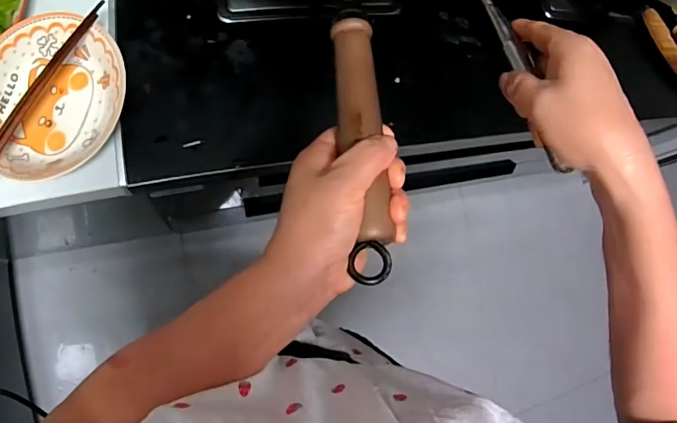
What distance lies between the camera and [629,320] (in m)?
0.268

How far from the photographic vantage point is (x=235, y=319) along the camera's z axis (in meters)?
0.271

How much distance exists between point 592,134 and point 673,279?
0.100m

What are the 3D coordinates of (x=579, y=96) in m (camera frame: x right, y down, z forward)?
(0.127, -0.060, 0.237)

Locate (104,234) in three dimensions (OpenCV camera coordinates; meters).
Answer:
(-0.538, 0.054, 1.061)

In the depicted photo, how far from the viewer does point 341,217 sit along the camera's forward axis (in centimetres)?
27.8

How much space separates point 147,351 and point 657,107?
82.4cm

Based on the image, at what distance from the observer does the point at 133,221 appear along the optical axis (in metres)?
1.004

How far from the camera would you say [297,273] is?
10.85 inches

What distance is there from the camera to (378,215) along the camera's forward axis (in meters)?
0.294

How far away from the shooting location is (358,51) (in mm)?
325

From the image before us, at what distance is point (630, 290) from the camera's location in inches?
10.30

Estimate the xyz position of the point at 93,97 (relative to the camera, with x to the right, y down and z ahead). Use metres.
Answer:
(-0.247, -0.114, 0.452)

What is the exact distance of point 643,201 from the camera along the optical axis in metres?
0.234

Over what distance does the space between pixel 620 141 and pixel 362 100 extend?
0.160m
